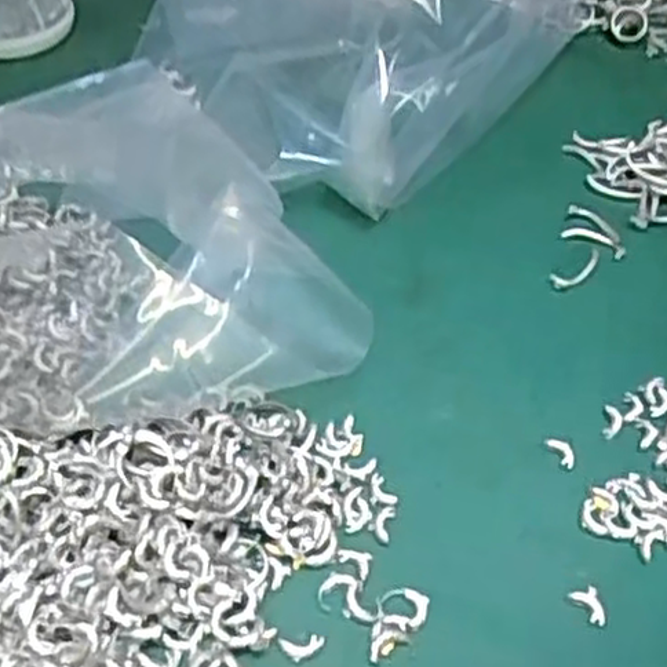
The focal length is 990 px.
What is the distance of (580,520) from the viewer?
13.71 inches

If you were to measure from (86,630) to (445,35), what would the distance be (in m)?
0.338

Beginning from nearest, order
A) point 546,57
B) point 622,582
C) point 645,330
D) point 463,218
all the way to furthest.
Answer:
point 622,582, point 645,330, point 463,218, point 546,57

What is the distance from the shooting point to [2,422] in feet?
1.258

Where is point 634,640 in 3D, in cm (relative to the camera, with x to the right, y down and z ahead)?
(9.8, 10.0, 31.8)

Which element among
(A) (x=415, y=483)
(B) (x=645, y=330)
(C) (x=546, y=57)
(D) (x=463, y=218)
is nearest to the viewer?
(A) (x=415, y=483)

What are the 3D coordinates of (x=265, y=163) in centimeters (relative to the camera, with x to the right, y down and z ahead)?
(-3.1, -7.8, 46.0)

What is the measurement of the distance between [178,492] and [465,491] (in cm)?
10.3

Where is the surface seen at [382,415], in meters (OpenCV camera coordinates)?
(0.019, 0.032, 0.385)

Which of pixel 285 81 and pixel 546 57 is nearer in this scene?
pixel 285 81

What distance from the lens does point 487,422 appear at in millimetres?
383

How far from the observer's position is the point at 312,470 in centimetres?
36.4

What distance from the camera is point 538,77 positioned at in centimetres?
52.3

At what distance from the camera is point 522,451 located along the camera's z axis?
0.371 m

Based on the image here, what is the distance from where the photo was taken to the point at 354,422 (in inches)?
15.07

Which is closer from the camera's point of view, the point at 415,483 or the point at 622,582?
the point at 622,582

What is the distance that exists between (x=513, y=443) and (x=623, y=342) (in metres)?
0.068

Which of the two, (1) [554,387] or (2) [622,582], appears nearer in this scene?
(2) [622,582]

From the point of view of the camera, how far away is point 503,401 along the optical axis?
1.274ft

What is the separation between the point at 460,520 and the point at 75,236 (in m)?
0.218

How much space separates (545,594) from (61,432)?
0.611 feet

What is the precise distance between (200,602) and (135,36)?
37.9 cm

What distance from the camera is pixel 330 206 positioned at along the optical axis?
18.35 inches
